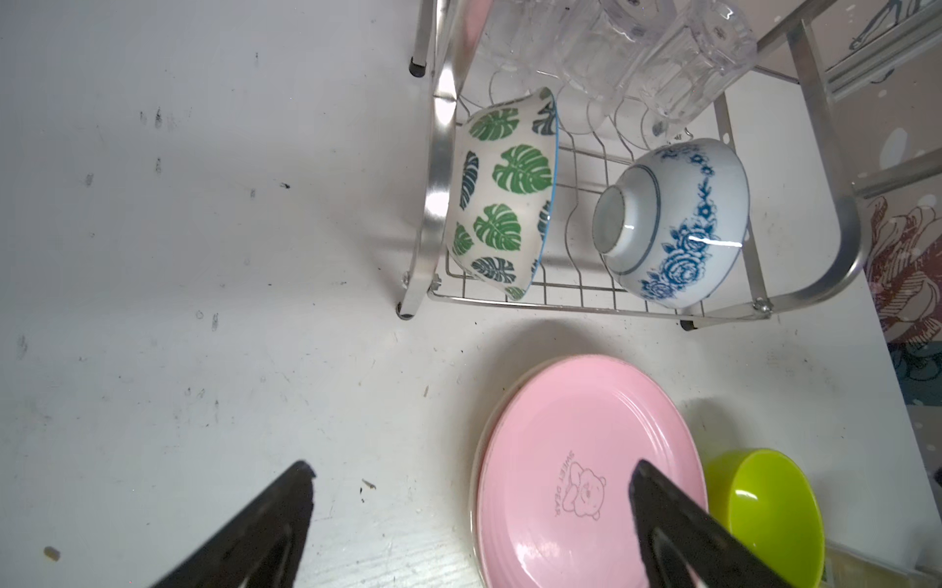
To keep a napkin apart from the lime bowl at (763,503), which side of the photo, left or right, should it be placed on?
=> Left.
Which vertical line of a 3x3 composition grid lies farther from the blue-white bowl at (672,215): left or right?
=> Left.
